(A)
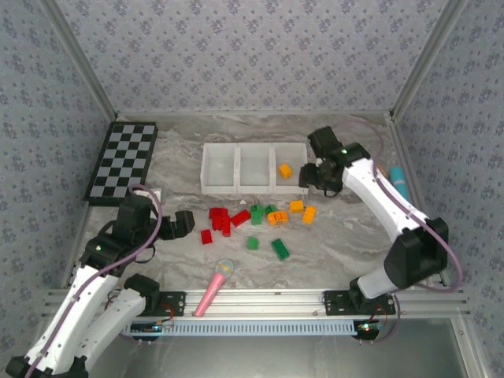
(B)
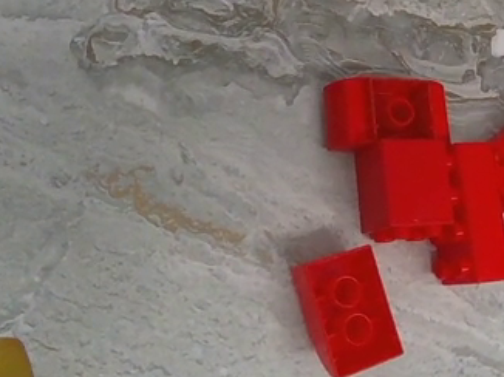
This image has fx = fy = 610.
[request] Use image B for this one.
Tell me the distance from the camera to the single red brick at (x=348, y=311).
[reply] Looking through the camera, the single red brick at (x=348, y=311) is about 9.9 inches away.
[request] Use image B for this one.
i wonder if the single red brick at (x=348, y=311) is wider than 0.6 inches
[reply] yes
